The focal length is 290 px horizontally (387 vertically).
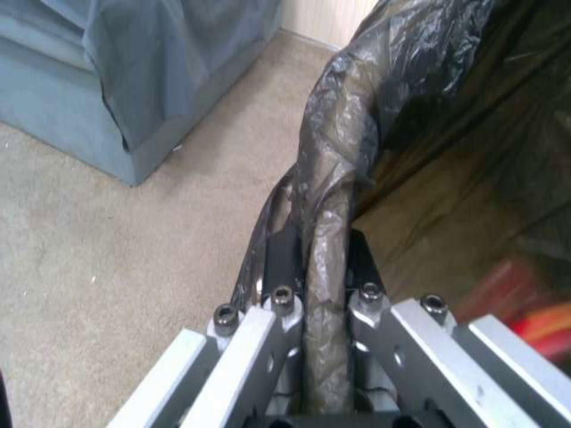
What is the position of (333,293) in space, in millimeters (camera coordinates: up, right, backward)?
(-20, 17, -99)

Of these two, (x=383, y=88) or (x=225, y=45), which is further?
(x=225, y=45)

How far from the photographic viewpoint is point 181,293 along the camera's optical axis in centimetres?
46.4

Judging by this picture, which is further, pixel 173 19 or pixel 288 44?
pixel 288 44

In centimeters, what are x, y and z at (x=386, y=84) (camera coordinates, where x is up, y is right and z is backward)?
(3.9, 4.0, -11.5)

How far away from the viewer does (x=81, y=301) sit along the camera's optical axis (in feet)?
1.41

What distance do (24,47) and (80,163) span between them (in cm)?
17.3

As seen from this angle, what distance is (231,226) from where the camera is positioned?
55.3cm

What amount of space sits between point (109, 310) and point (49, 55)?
28.3 centimetres

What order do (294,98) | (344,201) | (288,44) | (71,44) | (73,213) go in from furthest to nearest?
(288,44), (294,98), (73,213), (71,44), (344,201)

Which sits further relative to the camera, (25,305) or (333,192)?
(25,305)

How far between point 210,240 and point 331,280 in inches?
17.85

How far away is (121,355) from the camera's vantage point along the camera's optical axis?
399 mm

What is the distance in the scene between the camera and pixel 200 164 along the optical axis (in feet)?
2.06

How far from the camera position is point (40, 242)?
0.47 metres

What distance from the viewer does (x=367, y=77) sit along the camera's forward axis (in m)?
0.12

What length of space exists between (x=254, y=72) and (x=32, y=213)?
0.61 meters

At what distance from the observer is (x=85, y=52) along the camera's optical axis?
1.115 ft

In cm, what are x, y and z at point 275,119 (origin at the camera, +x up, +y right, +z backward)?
(19.0, -2.6, -75.9)

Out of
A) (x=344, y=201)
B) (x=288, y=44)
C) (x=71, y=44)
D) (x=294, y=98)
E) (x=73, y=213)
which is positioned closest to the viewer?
(x=344, y=201)

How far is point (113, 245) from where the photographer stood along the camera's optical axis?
0.49 meters

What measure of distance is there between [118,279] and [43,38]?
10.62 inches

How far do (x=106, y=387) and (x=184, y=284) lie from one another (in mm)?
146
